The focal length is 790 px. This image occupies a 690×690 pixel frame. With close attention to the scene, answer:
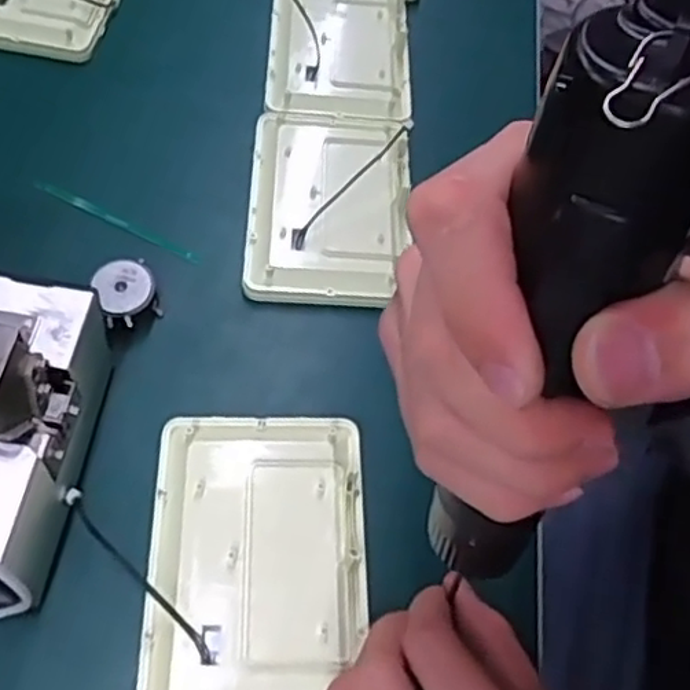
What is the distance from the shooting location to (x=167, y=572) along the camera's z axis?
0.38 m

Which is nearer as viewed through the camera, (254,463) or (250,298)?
(254,463)

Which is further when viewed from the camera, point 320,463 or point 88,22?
point 88,22

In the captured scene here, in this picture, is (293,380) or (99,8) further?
(99,8)

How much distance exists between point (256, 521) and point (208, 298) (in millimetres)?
131

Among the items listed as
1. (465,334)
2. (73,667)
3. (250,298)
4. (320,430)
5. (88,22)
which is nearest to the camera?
(465,334)

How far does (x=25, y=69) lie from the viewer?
0.51 metres

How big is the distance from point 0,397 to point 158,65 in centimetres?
30.6

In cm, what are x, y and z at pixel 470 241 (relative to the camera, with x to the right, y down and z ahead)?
(2.7, -2.3, 17.1)

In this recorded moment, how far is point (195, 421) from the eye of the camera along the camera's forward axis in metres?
0.41

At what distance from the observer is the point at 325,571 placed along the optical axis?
381mm

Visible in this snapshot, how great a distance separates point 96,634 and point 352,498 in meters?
0.13

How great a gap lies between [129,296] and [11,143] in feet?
0.53

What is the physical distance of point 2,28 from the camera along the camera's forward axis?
50.3 cm

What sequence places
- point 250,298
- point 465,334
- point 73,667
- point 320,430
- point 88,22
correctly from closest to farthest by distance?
point 465,334 < point 73,667 < point 320,430 < point 250,298 < point 88,22

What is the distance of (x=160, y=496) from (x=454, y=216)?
0.873ft

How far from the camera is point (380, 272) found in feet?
1.48

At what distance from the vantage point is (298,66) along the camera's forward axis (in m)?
0.51

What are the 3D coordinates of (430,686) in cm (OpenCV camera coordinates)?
(2.9, 11.3, 29.3)

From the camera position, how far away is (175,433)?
40.1 cm

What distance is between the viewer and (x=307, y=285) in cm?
44.7

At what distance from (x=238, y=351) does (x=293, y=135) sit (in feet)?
0.48

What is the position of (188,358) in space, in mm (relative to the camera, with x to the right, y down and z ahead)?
(-84, 5, 429)
